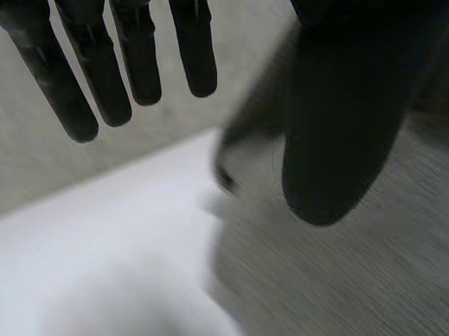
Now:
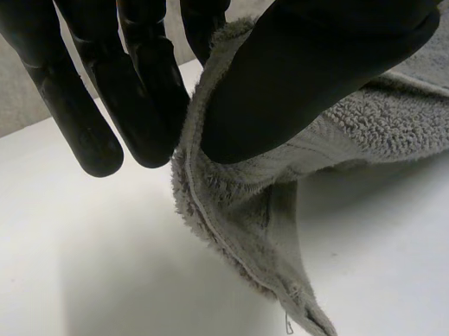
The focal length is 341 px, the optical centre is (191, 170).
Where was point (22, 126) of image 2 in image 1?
out of view
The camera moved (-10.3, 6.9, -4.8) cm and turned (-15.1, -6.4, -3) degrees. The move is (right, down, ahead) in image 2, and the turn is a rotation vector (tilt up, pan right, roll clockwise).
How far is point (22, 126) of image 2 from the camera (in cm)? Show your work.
Match in image 1: out of view, so can't triangulate
Depth ≈ 62.4 cm
